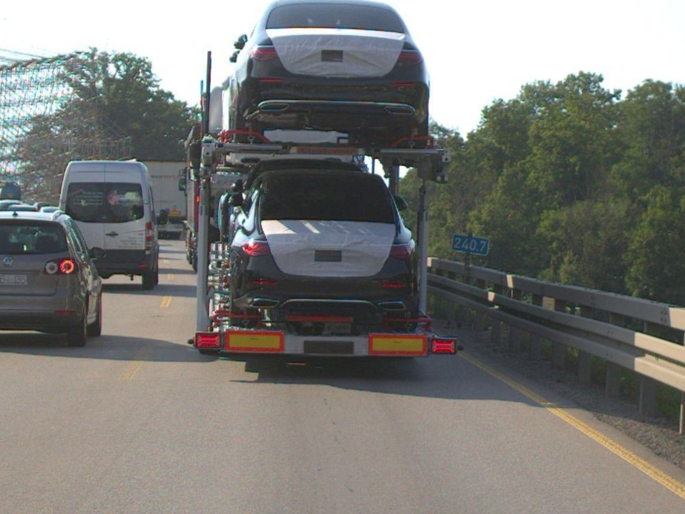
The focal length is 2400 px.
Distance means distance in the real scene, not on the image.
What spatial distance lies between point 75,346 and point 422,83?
22.0 ft

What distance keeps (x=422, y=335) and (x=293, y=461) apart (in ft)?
25.3

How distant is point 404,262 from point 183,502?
9.93 m

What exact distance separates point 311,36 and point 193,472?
8.86m

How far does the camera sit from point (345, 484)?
1368 cm

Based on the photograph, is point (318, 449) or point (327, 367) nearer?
point (318, 449)

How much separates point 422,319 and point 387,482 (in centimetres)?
921

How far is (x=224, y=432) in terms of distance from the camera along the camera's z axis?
17.0 m

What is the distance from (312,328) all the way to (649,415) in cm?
458

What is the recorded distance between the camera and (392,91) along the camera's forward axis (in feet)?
73.7

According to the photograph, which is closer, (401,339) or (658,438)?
(658,438)

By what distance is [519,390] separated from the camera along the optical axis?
2164cm

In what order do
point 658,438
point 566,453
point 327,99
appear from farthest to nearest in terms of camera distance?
1. point 327,99
2. point 658,438
3. point 566,453

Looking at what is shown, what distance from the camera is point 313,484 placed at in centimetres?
1369

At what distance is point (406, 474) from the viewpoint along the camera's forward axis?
14451 mm

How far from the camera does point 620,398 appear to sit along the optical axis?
70.8ft

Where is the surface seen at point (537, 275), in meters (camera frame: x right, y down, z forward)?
(2.44, 0.23, 30.10)

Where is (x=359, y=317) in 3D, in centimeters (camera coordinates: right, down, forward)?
(17, 61, 2431)

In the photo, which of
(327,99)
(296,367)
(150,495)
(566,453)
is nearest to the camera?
(150,495)

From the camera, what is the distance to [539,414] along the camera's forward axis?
19085 millimetres

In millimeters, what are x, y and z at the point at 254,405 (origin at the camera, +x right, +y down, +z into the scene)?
(-713, 1192, 19371)

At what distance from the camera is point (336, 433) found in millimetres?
17088

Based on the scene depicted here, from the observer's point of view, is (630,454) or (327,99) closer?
(630,454)
